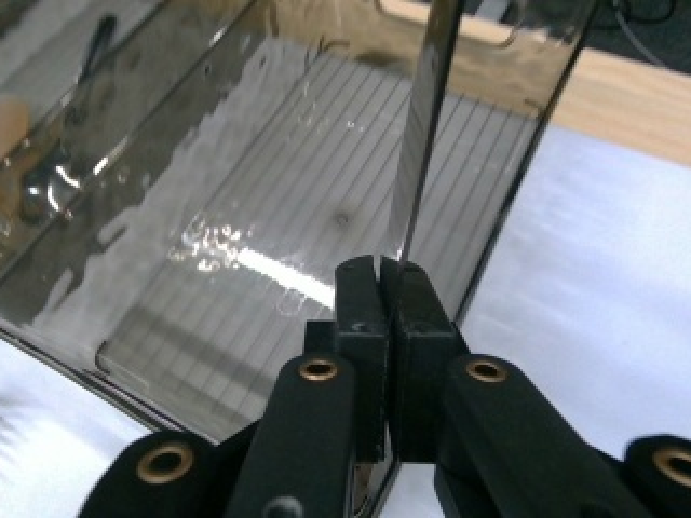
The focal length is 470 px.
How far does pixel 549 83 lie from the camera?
27.1 cm

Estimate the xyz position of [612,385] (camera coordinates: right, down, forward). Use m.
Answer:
(0.120, 0.057, 0.215)

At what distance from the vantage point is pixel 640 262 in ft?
0.79

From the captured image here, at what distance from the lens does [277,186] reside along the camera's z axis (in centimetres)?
26.9

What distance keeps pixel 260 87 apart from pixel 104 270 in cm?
13.4

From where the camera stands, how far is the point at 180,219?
0.822 feet

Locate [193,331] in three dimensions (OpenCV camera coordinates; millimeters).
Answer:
(-77, 36, 233)

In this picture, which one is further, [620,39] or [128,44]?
[620,39]

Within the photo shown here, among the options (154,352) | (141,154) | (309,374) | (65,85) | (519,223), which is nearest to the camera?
(309,374)

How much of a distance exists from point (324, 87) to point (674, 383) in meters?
0.25

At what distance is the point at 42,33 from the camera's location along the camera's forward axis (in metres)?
0.33

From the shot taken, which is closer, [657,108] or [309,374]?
[309,374]

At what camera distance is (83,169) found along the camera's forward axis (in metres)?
0.23

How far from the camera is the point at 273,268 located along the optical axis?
0.811 feet

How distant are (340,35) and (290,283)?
17.4 centimetres

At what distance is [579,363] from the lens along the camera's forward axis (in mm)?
220

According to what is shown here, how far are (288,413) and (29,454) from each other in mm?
216

